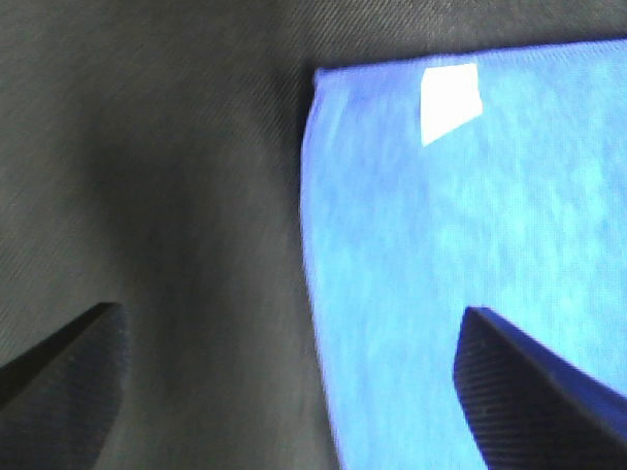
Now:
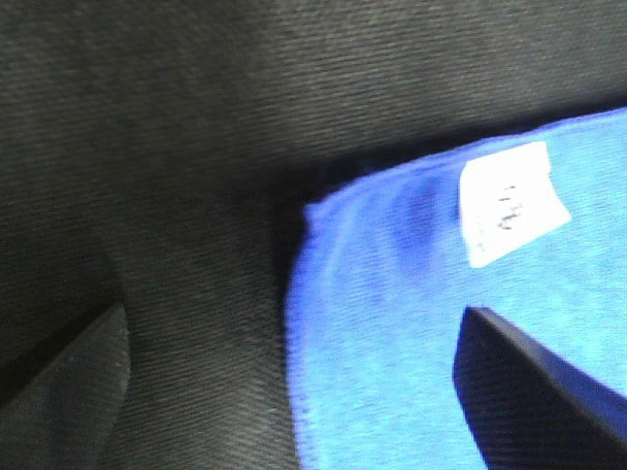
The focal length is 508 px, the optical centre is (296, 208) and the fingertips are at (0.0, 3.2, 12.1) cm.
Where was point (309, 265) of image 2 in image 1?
[318, 125]
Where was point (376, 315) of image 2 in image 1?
[361, 174]
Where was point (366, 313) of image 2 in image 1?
[354, 172]
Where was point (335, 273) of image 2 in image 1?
[336, 139]
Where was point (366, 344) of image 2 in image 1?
[354, 194]
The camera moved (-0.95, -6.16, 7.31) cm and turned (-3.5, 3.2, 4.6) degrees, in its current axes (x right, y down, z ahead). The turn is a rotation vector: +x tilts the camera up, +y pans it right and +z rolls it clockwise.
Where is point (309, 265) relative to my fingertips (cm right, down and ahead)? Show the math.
In image 1: (318, 125)
Lens distortion: small
Without the rotation = (318, 125) rotated by (3.5, -3.2, -4.6) degrees = (282, 92)
Disparity in y = 92 - 265 = -173 px
Pixels from centre = 92 - 208 = -116 px
Depth = (focal length * move down - pixels from centre * move ahead) / disparity = (508 * (-6.16) - (-116) * 7.31) / (-173) = (-3129.28 - (-847.96)) / (-173) = -2281.32 / (-173) = 13.2 cm
Right of the camera = (x - centre x) * depth / focal length = (309 - 296) * 13.2 / 508 = 0.3 cm
Down from the camera = (y - centre y) * depth / focal length = (265 - 208) * 13.2 / 508 = 1.5 cm
From the fingertips = (right, down, depth) - fingertips = (0.3, 1.5, 13.2) - (0.0, 3.2, 12.1) = (0.3, -1.7, 1.1) cm
Between the fingers? no
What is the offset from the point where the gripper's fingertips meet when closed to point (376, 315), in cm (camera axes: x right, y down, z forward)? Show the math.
In image 1: (361, 174)
Lens distortion: small
Without the rotation = (361, 174) rotated by (3.5, -3.2, -4.6) degrees = (328, 139)
Disparity in y = 139 - 315 = -176 px
Pixels from centre = 139 - 208 = -69 px
Depth = (focal length * move down - pixels from centre * move ahead) / disparity = (508 * (-6.16) - (-69) * 7.31) / (-176) = (-3129.28 - (-504.39)) / (-176) = -2624.89 / (-176) = 14.9 cm
Right of the camera = (x - centre x) * depth / focal length = (376 - 296) * 14.9 / 508 = 2.3 cm
Down from the camera = (y - centre y) * depth / focal length = (315 - 208) * 14.9 / 508 = 3.1 cm
From the fingertips = (right, down, depth) - fingertips = (2.3, 3.1, 14.9) - (0.0, 3.2, 12.1) = (2.3, -0.1, 2.8) cm
Between the fingers? no
